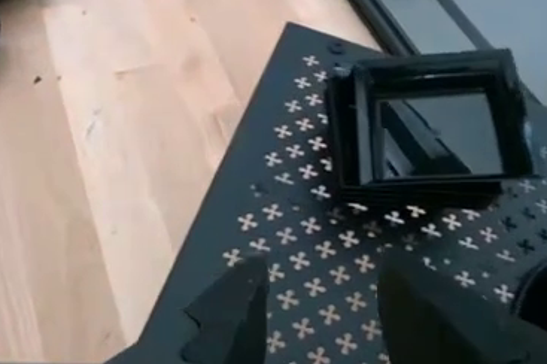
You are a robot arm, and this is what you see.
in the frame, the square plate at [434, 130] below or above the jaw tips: Above
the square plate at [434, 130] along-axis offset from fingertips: 8.8 centimeters
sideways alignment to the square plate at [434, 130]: Right by 5.2 centimeters
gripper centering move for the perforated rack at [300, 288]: Left by 0.0 centimeters, down by 4.1 centimeters
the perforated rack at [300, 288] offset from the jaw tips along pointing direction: 5.6 centimeters
